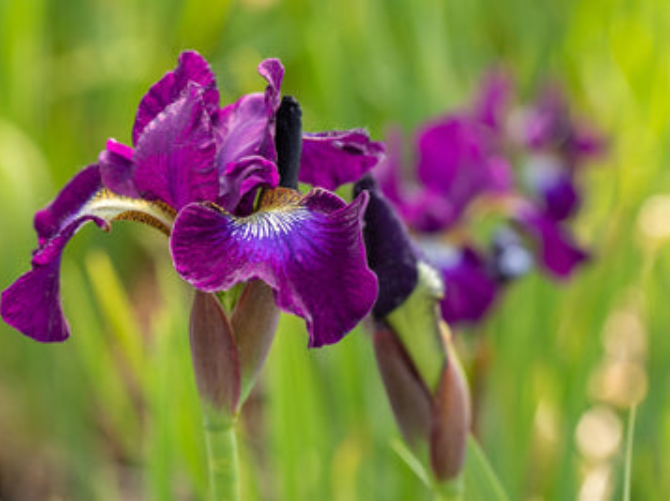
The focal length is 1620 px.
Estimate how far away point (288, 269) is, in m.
0.340
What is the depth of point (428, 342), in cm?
40.8
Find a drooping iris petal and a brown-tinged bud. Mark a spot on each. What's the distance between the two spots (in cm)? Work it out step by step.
Drooping iris petal: pixel (284, 256), depth ≈ 34.0 cm
Brown-tinged bud: pixel (449, 419), depth ≈ 40.4 cm
Offset in the image plane ≈ 6.0 cm
Depth offset = 40.4 − 34.0 = 6.4 cm
Straight-line distance = √(offset in the image plane² + depth offset²) = √(6.0² + 6.4²) = 8.8 cm
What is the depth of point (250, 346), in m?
0.364
